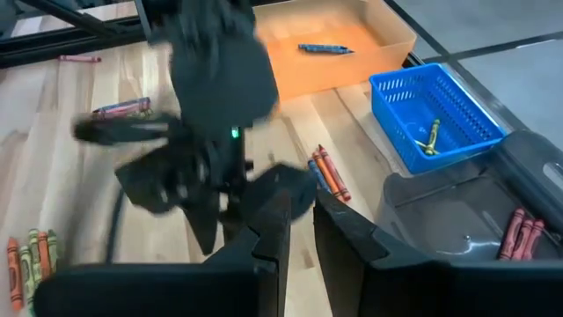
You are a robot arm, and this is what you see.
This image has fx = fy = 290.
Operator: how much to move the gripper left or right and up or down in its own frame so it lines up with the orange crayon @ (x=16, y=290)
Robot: 29.3 cm left, 18.5 cm down.
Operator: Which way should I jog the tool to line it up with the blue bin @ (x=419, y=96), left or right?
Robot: Right.
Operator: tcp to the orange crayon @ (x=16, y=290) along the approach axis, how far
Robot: 13.8 cm.
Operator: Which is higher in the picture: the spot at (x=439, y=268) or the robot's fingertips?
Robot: The robot's fingertips.
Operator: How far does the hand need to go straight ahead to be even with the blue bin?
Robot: 35.8 cm.
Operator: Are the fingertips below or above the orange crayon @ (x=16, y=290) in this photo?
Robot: Above.
